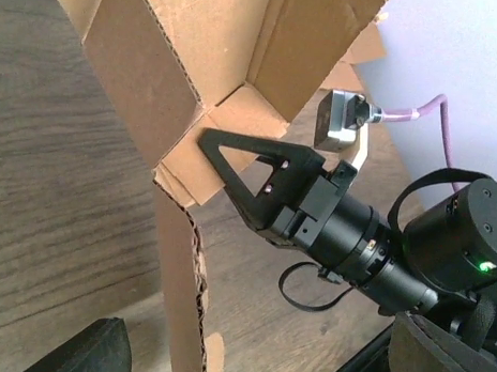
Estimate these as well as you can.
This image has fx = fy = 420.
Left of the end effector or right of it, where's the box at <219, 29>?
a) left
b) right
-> a)
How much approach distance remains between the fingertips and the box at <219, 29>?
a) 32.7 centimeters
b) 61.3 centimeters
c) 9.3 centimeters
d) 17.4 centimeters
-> d)
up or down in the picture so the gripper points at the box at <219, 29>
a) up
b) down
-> a)
